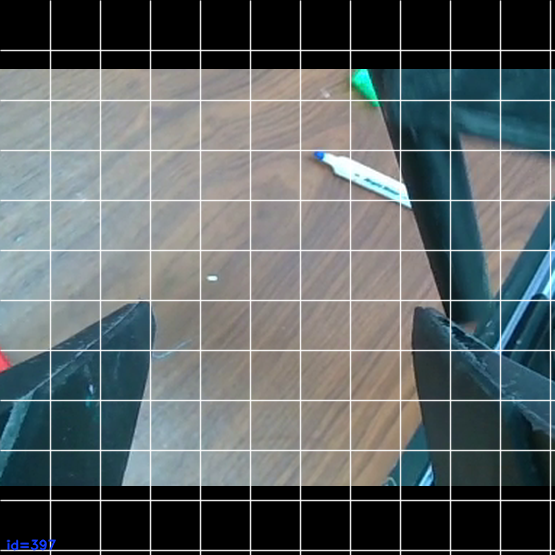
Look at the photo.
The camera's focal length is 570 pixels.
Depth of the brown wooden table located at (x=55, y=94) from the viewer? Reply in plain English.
I'd say 11 inches.
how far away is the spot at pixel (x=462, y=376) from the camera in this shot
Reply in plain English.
4 inches from the camera.
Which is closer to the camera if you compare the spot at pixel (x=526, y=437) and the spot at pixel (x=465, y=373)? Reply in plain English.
It's the spot at pixel (x=526, y=437).
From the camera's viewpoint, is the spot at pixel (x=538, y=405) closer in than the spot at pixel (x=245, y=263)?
Yes
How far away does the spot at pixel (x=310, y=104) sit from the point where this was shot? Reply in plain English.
Depth: 15 inches.
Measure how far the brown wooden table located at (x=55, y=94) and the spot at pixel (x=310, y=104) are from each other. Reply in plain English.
Looks like 7 inches.
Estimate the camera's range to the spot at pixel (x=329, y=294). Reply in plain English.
That's 14 inches.
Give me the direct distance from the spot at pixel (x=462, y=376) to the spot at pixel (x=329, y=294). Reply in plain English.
Estimated: 10 inches.
